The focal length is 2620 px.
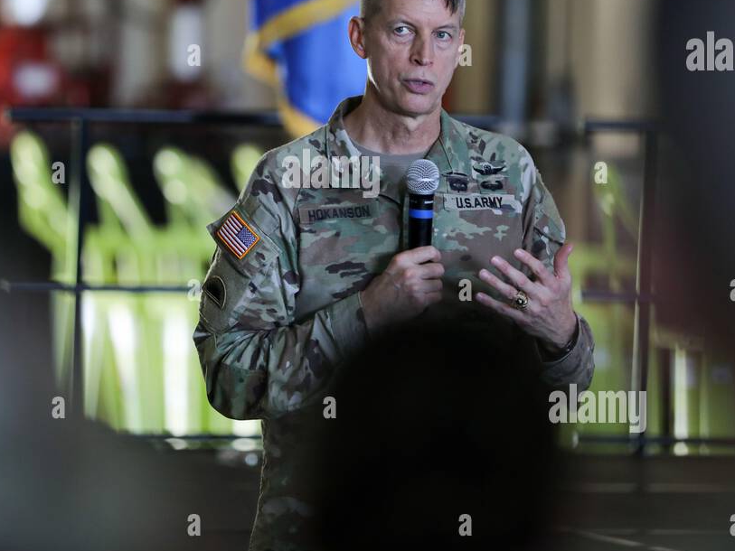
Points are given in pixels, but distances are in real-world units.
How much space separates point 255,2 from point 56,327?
119 inches

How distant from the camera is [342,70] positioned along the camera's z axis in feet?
20.6

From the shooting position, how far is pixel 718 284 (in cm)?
682

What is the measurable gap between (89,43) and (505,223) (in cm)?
902

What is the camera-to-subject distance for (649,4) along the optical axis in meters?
9.76

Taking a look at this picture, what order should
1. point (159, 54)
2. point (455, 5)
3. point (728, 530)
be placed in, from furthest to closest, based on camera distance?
point (159, 54) > point (728, 530) > point (455, 5)

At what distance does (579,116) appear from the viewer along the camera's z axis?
423 inches

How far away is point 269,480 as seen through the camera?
3169 mm

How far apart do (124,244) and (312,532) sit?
644 cm

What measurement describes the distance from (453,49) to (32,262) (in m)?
6.33

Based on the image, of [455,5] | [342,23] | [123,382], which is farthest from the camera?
[123,382]

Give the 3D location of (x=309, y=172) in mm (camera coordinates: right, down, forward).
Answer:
(-69, -124, 3136)

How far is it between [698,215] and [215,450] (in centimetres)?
153

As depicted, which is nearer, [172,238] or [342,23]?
[342,23]

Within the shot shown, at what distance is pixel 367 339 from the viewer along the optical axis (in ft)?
9.82

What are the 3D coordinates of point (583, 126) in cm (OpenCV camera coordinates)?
(48, -33, 581)

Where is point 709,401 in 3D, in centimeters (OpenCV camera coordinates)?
(93, 34, 715)

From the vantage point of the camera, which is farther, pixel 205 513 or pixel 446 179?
pixel 205 513

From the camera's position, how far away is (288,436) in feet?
10.3

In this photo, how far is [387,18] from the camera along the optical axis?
3.05m

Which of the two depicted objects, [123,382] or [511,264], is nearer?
[511,264]

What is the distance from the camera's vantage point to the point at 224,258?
10.0ft

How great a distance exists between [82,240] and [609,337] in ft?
11.5
